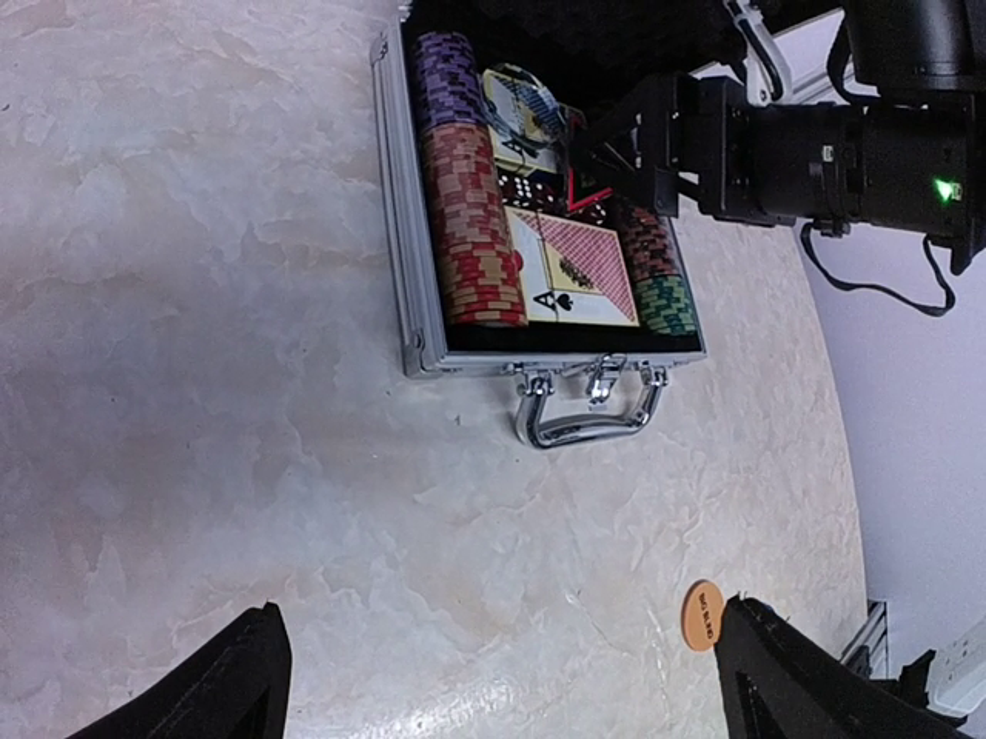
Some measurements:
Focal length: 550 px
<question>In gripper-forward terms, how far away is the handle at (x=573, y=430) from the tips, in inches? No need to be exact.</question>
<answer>~7 in</answer>
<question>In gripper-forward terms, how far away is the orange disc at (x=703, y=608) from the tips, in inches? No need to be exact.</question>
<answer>~6 in</answer>
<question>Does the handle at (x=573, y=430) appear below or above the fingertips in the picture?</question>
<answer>above</answer>
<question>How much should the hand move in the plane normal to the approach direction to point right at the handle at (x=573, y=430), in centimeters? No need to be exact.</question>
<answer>right 4 cm; down 7 cm</answer>
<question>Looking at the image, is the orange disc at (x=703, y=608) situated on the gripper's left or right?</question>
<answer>right</answer>
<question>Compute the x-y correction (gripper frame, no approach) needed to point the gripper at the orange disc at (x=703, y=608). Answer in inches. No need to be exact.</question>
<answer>right 6 in; down 8 in</answer>
